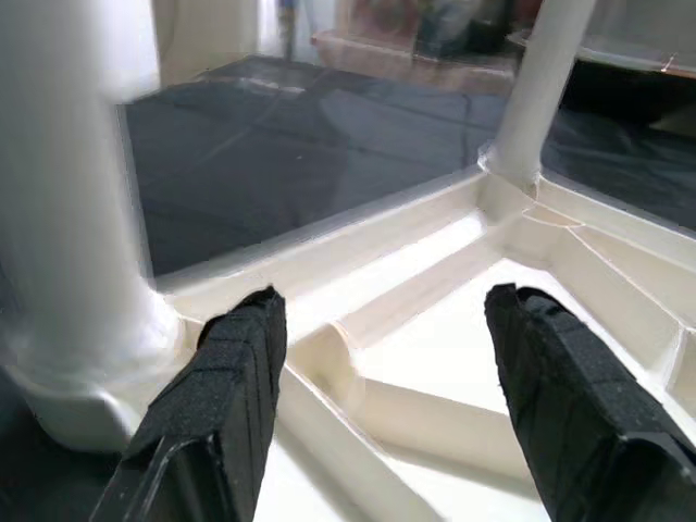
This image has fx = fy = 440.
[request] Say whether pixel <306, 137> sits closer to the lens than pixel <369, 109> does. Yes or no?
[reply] yes
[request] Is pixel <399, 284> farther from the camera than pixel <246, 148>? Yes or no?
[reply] no
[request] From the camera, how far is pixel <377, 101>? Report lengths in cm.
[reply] 65.7 cm from the camera.
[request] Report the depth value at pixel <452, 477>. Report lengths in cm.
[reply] 15.6 cm, roughly.
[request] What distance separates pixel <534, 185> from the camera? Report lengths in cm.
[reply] The depth is 33.9 cm.
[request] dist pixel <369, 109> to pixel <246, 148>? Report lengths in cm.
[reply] approx 24.1 cm
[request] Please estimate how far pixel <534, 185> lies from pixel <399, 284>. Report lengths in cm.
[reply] It comes to 18.2 cm.
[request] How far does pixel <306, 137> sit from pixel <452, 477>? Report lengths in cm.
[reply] The distance is about 39.4 cm.
